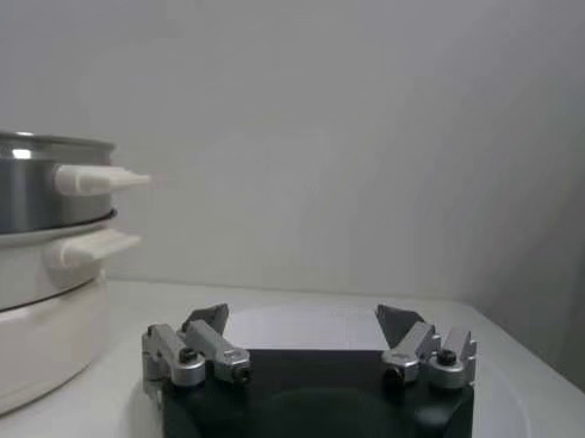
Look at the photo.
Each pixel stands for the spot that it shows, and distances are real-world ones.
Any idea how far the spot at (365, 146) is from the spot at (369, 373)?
~51.9cm

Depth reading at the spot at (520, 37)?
~60.5cm

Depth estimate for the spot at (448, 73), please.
~61.2cm

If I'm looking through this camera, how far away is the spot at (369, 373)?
~14.9cm

